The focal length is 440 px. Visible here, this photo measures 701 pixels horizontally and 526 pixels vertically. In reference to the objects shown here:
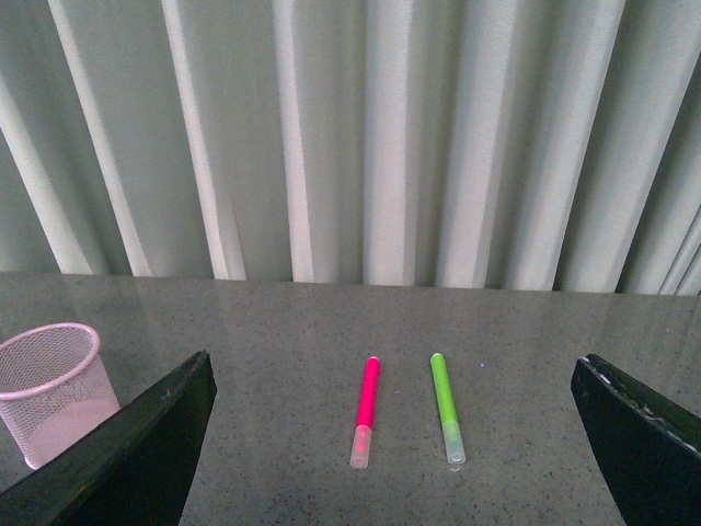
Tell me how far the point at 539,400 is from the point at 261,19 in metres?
0.528

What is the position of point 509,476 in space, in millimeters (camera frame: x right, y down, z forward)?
(136, 178, 370)

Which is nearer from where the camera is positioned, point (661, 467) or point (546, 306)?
point (661, 467)

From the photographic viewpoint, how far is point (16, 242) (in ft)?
2.304

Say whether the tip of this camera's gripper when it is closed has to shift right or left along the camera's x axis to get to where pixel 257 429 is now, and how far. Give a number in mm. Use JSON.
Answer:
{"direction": "left", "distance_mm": 98}

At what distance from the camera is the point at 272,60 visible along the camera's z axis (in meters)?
0.534

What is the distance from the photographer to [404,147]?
1.788ft

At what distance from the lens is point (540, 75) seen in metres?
0.529

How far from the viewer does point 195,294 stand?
2.082 feet

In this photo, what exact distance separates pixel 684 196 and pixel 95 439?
680 mm

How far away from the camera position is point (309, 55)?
502 mm

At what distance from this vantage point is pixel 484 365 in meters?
0.496

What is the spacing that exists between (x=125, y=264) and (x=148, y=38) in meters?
0.345

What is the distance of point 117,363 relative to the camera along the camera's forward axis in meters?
0.505

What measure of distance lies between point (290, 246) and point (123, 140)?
259 millimetres

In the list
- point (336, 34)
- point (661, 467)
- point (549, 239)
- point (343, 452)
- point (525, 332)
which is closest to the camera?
point (661, 467)

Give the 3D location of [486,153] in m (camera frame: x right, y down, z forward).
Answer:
(0.170, -0.144, 0.545)

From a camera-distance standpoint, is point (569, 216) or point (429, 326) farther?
point (569, 216)

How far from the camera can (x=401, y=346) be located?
1.733 ft

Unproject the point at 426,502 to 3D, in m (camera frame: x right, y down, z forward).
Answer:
(0.061, 0.189, 0.351)

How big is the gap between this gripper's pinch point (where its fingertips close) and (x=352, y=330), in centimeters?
46.2

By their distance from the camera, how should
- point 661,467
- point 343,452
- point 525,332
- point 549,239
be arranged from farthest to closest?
point 549,239 → point 525,332 → point 343,452 → point 661,467

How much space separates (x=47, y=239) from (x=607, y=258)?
2.695ft

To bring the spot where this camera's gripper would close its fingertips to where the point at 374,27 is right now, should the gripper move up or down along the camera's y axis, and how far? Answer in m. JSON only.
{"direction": "up", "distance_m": 0.296}

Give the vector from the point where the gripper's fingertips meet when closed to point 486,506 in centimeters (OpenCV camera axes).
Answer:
(10.1, 16.8, 24.6)

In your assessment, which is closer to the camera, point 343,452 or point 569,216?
point 343,452

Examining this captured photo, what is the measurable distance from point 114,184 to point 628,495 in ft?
2.122
